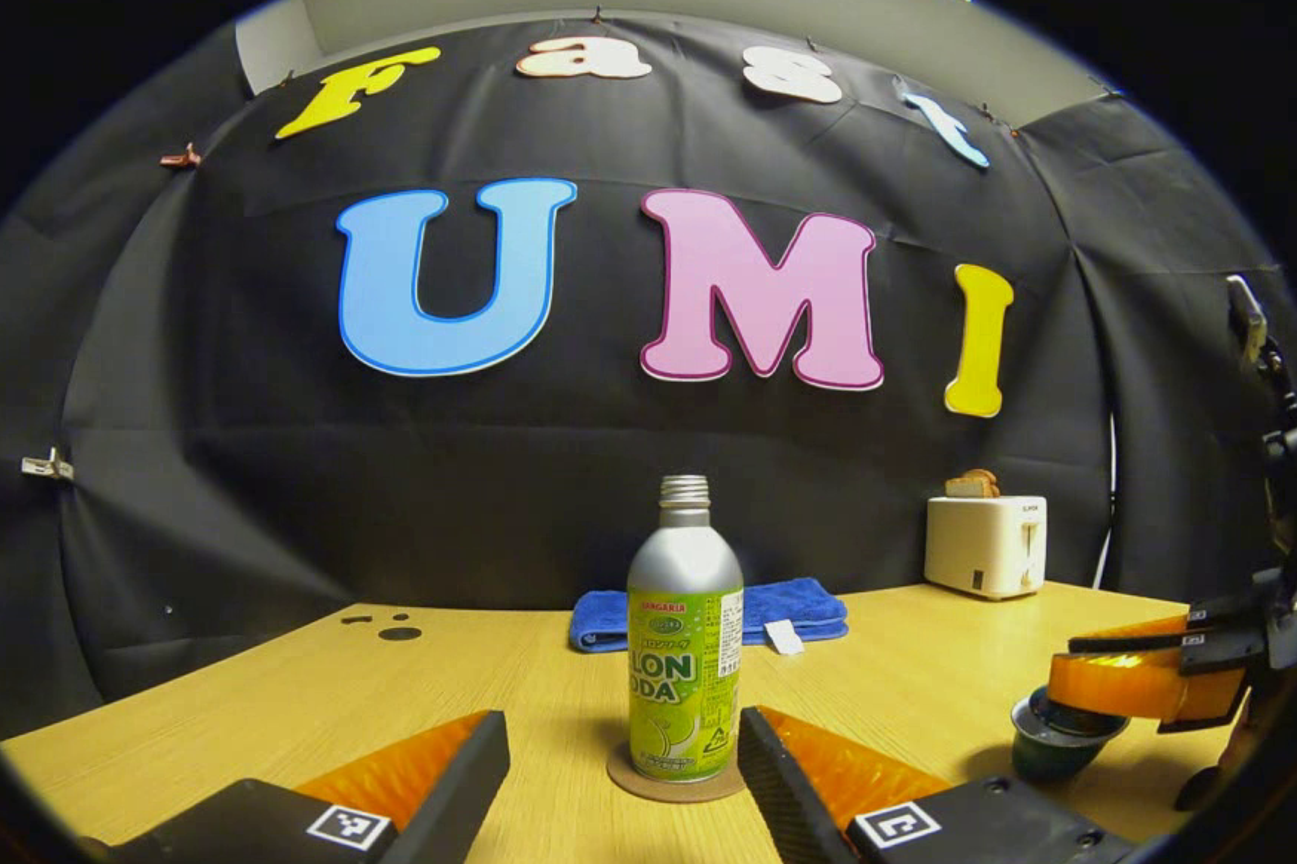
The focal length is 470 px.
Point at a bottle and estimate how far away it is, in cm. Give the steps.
Pixel: (686, 569)
Endpoints: (628, 628), (741, 628)
Span in pixels = 741 - 628 = 113 px
Actual span ~ 5.8 cm
Depth = focal length * actual span / span in pixels = 470 * 5.8 / 113 = 24.1 cm
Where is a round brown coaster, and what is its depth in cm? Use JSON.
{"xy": [713, 789], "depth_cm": 22.6}
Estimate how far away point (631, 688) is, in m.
0.247
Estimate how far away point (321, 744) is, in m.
0.247
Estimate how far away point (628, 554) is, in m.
0.604
